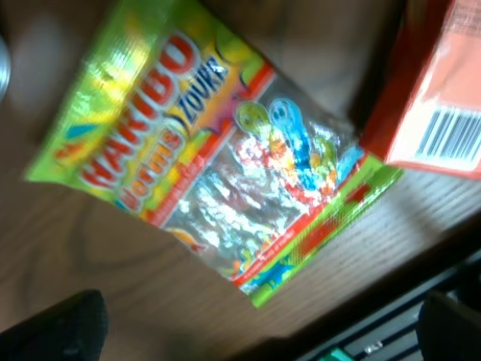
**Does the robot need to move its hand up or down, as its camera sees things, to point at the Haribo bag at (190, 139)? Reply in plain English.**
Judging by the wrist camera, the tool tip reaches alignment with the Haribo bag at (190, 139) by moving up.

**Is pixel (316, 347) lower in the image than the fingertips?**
Yes.

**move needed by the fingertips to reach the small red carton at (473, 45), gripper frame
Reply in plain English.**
The arm brings its fingertips to the small red carton at (473, 45) by translating the gripper 9.2 cm right, 6.4 cm up and 8.5 cm forward.

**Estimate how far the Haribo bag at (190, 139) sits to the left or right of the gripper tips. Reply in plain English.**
For the fingers to line up with the Haribo bag at (190, 139), the hand should shift 3.9 cm left.

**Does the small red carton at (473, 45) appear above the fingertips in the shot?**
Yes.

